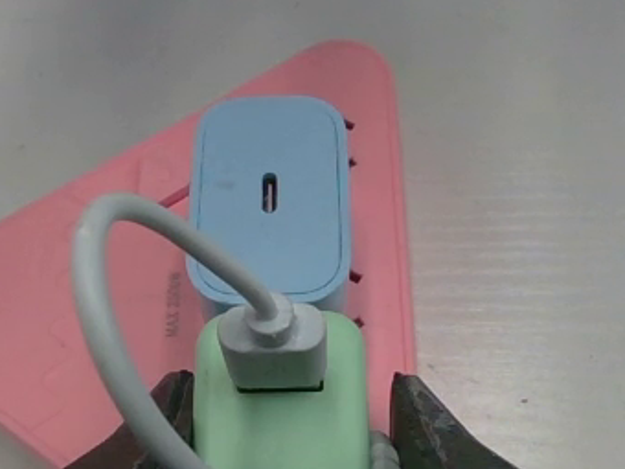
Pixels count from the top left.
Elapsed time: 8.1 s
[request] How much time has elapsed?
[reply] 8.1 s
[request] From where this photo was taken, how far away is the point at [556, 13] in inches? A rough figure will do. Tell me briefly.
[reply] It's roughly 11 in from the lens.
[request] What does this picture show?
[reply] A robot gripper's dark fingers are near a green block with a pale cable attached, next to a light blue block on a pink board that lies on a grey surface.
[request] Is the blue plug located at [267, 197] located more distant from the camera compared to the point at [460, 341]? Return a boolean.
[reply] false
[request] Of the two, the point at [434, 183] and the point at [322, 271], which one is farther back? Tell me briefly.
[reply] The point at [434, 183], by depth.
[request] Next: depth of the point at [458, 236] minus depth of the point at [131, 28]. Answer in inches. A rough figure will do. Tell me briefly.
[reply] Roughly -4 in.
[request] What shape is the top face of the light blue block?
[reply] A rounded rectangle
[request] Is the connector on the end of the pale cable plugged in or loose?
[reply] It is plugged into the green block.
